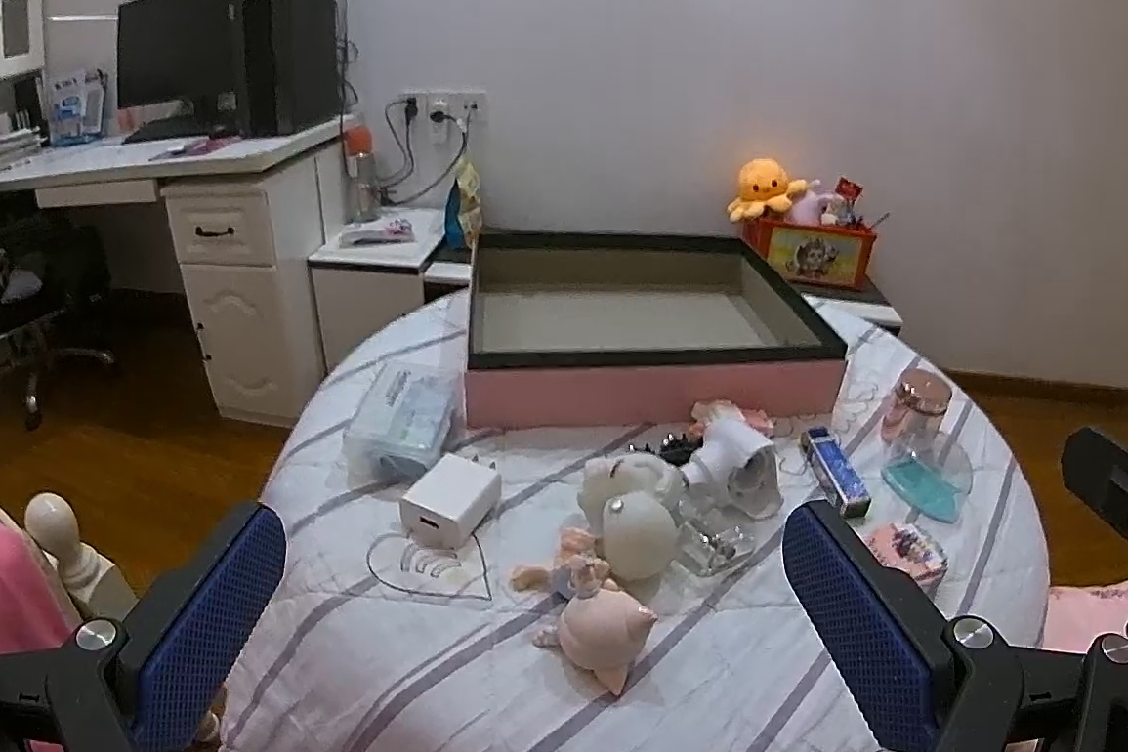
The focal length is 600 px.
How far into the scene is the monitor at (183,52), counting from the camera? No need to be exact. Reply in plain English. About 142 centimeters from the camera.
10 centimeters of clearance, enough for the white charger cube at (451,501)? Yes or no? yes
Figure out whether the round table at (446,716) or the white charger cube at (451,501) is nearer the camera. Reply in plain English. The round table is nearer.
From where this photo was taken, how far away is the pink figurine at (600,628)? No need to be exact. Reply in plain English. That's 24 centimeters.
